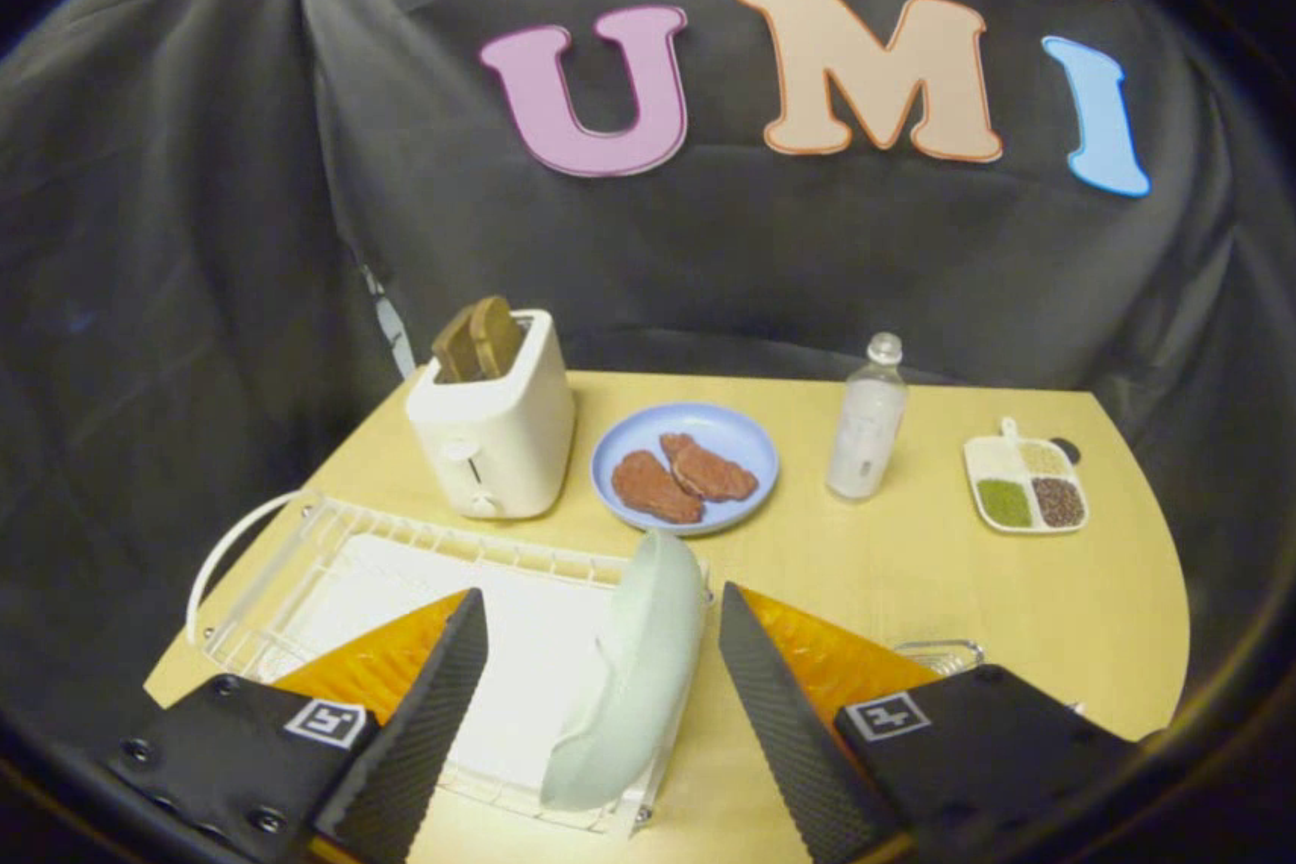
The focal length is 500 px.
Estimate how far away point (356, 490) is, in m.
0.558
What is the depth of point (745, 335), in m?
0.775
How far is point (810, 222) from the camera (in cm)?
61.2
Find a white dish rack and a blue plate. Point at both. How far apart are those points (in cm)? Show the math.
White dish rack: at (378, 563), depth ≈ 44.6 cm
Blue plate: at (720, 426), depth ≈ 57.5 cm
Difference across the image ≈ 40.0 cm
Depth difference = 57.5 − 44.6 = 12.9 cm
Total distance = √(difference across the image² + depth difference²) = √(40.0² + 12.9²) = 42.0 cm
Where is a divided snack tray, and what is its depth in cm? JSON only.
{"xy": [1031, 502], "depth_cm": 37.8}
